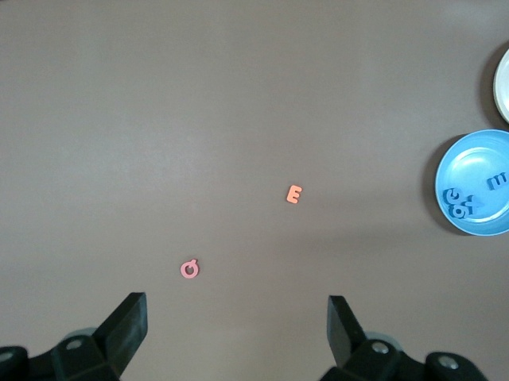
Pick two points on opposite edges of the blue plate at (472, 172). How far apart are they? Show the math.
Real size ≈ 18.6 cm
Edges: (472, 133), (472, 233)
Size in the image = 233 − 133 = 100 px
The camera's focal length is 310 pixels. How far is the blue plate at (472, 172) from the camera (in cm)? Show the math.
Distance from the camera = focal length × real size ÷ size in the image = 310 × 18.6 ÷ 100 = 57.7 cm
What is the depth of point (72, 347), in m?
0.10
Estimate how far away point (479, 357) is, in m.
0.61
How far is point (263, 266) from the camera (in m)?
0.59
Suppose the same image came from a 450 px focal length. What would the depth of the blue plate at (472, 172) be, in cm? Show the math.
Distance from the camera = focal length × real size ÷ size in the image = 450 × 18.6 ÷ 100 = 83.7 cm
